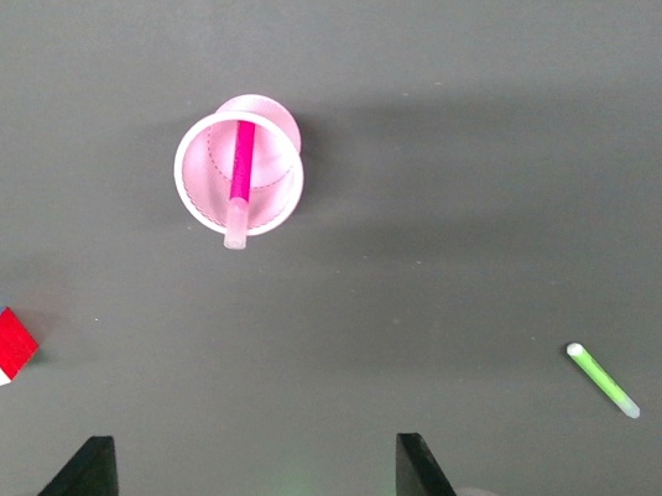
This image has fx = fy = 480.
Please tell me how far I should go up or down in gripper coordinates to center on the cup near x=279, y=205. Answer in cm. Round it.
up 10 centimeters
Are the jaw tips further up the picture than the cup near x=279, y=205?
no
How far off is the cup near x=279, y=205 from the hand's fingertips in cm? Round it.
23 centimeters
